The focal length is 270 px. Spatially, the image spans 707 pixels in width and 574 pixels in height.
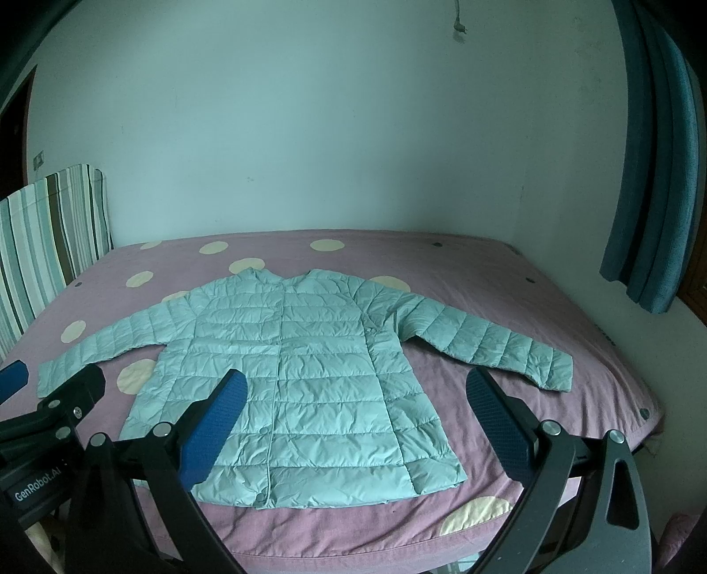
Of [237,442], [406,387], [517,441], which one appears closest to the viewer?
[517,441]

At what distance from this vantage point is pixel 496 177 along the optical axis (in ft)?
3.086

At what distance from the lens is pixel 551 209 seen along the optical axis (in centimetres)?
80.1

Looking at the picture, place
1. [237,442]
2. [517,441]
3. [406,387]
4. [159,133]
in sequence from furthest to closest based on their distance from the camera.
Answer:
[159,133] → [406,387] → [237,442] → [517,441]

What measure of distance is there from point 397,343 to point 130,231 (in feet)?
4.064

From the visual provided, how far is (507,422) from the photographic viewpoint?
0.240 ft

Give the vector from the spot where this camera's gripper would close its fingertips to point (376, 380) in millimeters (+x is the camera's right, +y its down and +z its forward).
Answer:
(30, 90, 267)

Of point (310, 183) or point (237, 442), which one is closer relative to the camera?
point (237, 442)

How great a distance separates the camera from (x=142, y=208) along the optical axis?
2.810 ft

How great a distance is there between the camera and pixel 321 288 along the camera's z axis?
0.620m

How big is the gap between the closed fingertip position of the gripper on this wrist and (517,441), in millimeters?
82

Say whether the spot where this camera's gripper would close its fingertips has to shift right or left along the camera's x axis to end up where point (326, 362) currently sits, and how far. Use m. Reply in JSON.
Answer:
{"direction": "left", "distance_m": 0.047}

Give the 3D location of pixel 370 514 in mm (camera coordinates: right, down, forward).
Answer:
(17, 241, 229)

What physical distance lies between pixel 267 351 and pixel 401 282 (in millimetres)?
394

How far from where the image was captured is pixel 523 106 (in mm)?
766

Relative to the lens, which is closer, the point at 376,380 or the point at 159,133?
the point at 376,380

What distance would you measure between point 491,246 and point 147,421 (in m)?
1.176

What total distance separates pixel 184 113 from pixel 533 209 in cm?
144.6

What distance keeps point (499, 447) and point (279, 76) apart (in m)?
1.076

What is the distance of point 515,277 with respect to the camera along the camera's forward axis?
0.764 meters

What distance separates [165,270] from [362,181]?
74.7 cm

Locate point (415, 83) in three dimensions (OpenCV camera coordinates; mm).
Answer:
(216, -772, 738)

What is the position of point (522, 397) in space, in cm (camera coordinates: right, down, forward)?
(28.1, 16.9, 37.1)

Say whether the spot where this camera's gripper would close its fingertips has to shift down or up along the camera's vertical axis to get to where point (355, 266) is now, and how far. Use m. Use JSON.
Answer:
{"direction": "up", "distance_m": 0.122}

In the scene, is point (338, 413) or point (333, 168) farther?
point (333, 168)

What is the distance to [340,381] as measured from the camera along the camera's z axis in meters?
0.388

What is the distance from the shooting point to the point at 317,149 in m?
0.856
